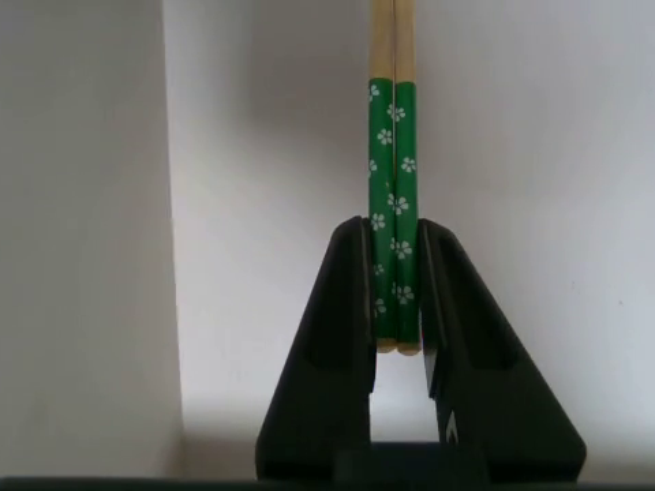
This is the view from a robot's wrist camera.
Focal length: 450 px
Query: Check which of the surface at 407,243 and the surface at 474,138 is farther from the camera.
Result: the surface at 474,138
Query: Along the viewing direction, how far away is the surface at 449,167 (centimeters)?
Result: 21.2 cm
Query: What's the distance to the surface at 632,41 from the camera position (centimeters)?
Result: 18.9 cm
Query: Distance from the surface at 332,201 to the surface at 348,127 (centimeters)?
Result: 3.7 cm
Query: From where this photo was taken, how far away is the surface at 332,201 (centimeters)?
Result: 22.6 cm
Query: distance from camera to the surface at 348,127 (centimeters)?
Result: 21.7 cm
Query: Say whether the surface at 216,283 is located less than 15 cm from the camera that shot this.
Result: no
Query: Estimate how far the surface at 632,41 lies from the surface at 407,243 in the physical scene. In centimeters, please.
Result: 16.1 cm
